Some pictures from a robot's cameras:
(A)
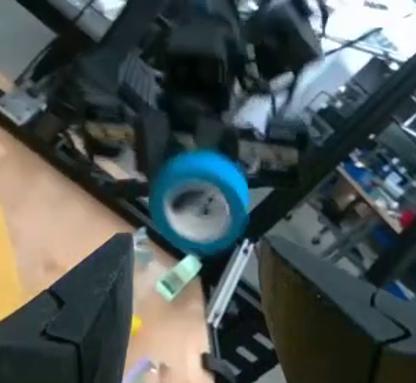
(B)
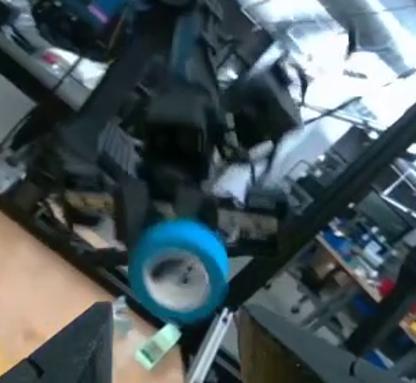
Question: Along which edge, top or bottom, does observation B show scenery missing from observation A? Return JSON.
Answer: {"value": "top"}

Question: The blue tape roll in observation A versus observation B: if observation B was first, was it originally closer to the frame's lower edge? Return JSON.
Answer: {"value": "yes"}

